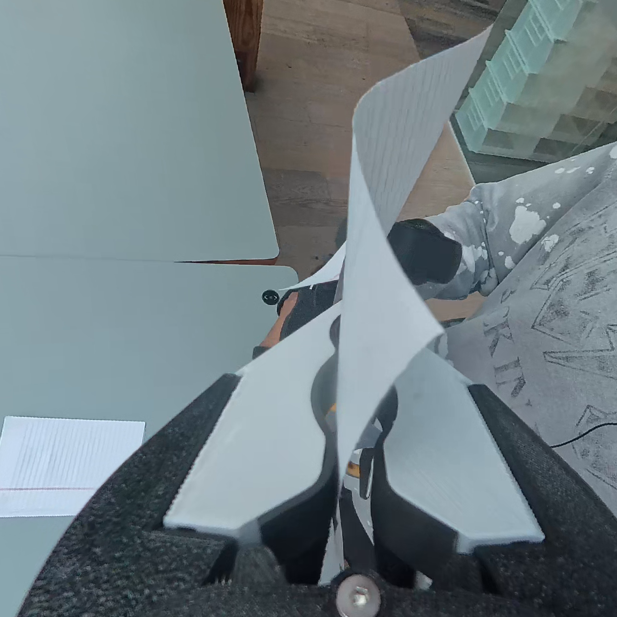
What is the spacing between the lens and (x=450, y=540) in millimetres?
58

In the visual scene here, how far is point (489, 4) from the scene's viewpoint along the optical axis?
346.5cm

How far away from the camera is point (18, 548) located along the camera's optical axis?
0.55 metres

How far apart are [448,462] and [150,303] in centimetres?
75.2

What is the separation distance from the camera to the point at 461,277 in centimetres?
40.8

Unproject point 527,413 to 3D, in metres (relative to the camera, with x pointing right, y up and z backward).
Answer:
(0.179, -0.086, -0.295)

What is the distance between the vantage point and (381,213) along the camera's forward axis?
126 millimetres

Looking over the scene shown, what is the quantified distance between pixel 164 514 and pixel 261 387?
0.04 metres

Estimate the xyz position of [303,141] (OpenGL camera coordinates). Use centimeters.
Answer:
(-0.8, 84.7, -213.8)

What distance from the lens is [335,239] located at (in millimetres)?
1898

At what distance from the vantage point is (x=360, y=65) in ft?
8.40

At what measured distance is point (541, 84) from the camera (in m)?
2.11

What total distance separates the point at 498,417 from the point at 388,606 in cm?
4.8

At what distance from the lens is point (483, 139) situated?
7.861 ft

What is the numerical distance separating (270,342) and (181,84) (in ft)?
3.19

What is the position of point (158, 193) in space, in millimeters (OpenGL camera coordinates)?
(-304, 233, -887)
